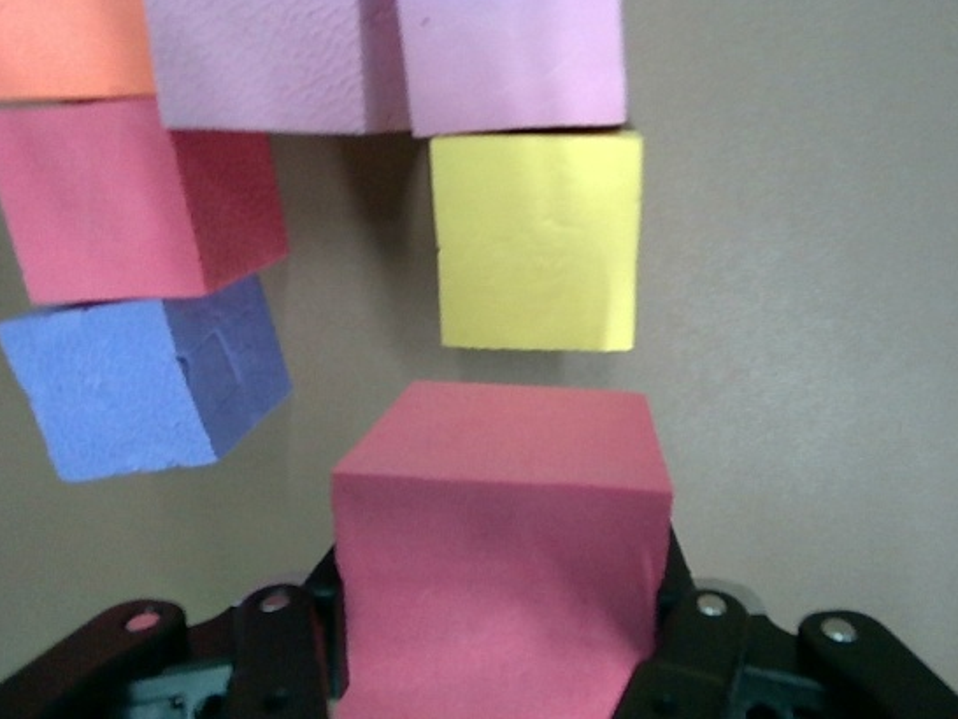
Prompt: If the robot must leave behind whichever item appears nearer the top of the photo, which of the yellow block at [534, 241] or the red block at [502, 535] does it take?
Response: the red block

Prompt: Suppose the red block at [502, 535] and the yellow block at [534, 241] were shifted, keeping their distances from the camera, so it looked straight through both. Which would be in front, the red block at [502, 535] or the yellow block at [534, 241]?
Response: the red block

